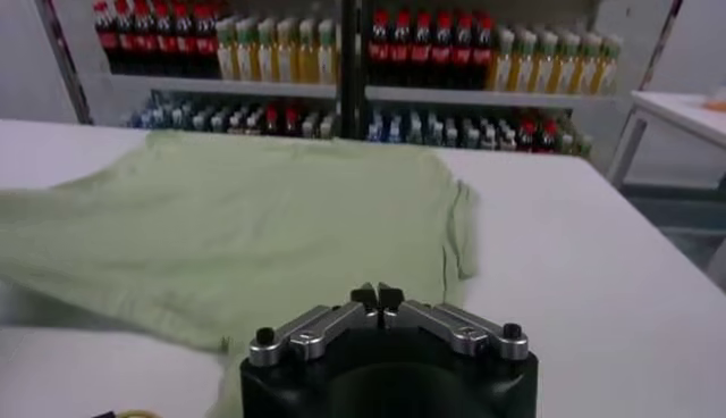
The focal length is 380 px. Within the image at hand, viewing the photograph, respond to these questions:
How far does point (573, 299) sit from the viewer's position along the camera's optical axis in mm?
381

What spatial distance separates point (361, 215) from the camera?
50.0 cm

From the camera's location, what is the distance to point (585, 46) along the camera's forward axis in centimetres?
124.6

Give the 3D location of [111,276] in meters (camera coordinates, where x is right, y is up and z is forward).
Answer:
(-0.263, -0.065, 0.385)

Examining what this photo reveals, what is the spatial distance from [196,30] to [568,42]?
1.272 m

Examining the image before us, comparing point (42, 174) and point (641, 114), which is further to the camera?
point (641, 114)

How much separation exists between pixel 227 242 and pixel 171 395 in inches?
7.61

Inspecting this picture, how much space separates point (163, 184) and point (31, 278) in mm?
219

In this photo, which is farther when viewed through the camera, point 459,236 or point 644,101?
point 644,101

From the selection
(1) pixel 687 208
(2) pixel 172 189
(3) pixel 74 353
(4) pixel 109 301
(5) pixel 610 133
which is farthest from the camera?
(1) pixel 687 208

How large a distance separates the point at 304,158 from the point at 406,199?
0.688 ft

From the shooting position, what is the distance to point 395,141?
56.62 inches

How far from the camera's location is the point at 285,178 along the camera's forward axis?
584 millimetres

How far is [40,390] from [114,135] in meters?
0.558

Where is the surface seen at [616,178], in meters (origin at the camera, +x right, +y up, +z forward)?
(0.833, 0.116, 1.247)

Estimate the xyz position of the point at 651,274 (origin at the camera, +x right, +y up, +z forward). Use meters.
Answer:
(0.319, -0.068, 0.418)

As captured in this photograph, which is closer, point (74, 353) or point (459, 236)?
point (74, 353)

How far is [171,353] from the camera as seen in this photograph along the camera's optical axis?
31.3 cm

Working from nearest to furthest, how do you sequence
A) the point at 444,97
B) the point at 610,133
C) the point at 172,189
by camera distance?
the point at 172,189, the point at 444,97, the point at 610,133

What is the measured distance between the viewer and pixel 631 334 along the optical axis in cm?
34.5

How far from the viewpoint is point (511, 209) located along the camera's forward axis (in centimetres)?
53.0

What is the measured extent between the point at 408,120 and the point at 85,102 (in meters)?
1.213

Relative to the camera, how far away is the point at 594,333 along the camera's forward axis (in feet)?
1.132
